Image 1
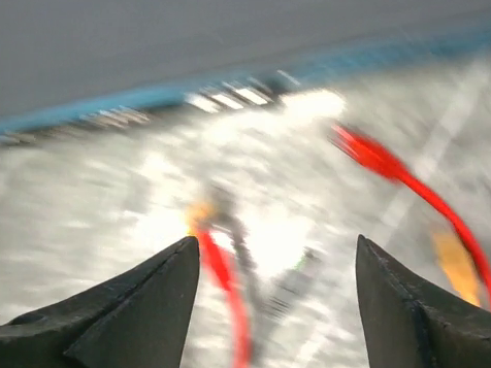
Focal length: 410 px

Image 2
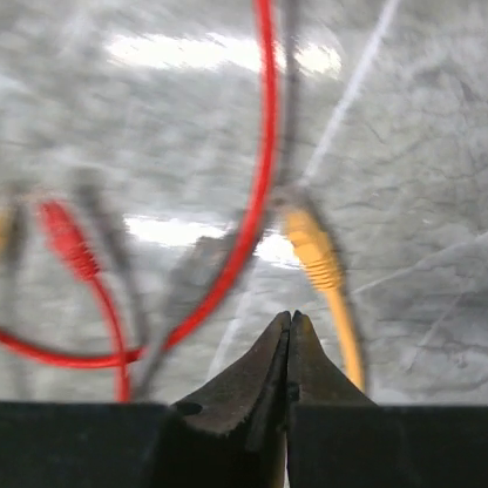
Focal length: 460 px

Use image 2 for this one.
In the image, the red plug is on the left.
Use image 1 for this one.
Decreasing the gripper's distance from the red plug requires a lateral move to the right.
